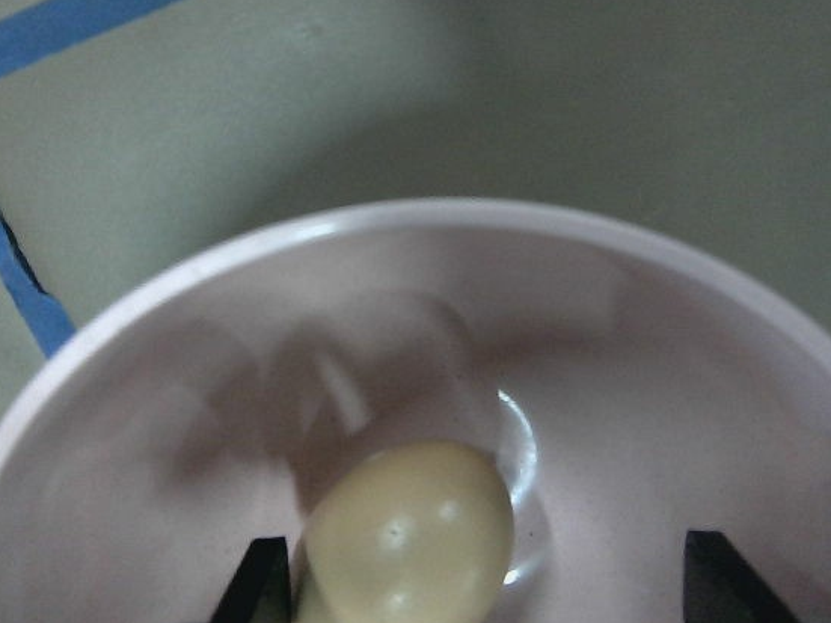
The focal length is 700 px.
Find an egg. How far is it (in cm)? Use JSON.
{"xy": [404, 549], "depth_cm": 13.9}
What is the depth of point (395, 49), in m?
0.15
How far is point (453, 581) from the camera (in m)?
0.14
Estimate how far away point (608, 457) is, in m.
0.16
